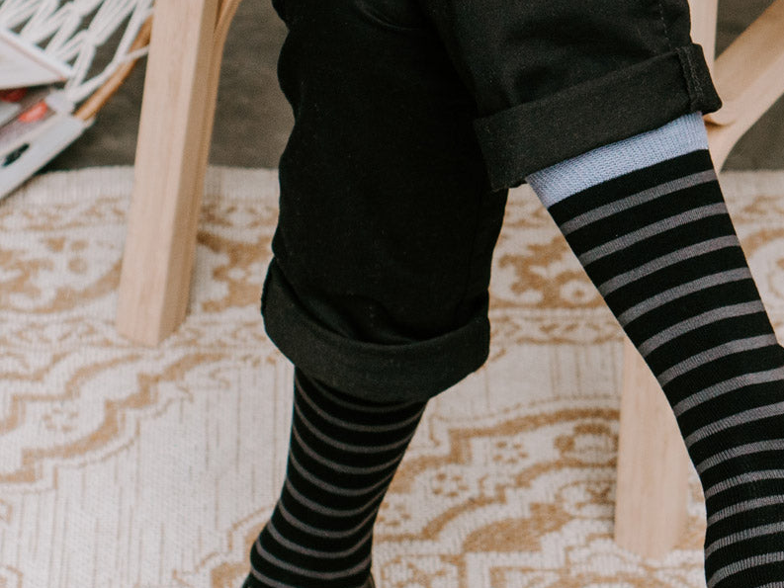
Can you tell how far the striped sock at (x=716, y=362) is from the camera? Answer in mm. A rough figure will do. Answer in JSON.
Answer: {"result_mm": 1126}
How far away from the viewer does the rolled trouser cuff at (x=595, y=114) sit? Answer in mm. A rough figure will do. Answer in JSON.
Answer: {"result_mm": 1097}
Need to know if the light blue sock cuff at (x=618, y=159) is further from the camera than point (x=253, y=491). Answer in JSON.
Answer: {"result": false}
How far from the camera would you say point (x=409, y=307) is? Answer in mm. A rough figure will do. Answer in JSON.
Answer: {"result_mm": 1251}
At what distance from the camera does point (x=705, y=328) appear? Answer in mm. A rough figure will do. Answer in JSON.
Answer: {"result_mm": 1124}
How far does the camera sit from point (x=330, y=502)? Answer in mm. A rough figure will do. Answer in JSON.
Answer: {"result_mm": 1354}
